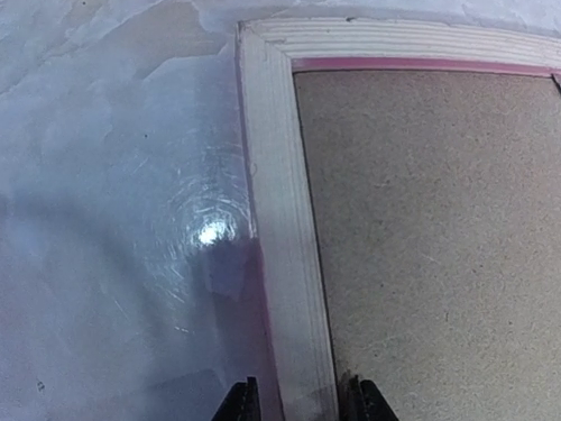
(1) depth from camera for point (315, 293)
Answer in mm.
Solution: About 94 mm
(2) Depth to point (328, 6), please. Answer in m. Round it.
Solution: About 0.13 m
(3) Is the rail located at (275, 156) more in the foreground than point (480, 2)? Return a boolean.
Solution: True
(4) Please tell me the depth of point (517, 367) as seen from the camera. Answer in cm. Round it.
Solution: About 11 cm
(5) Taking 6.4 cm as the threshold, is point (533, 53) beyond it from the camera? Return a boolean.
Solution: True
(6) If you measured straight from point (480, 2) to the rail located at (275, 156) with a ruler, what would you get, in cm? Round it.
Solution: About 12 cm
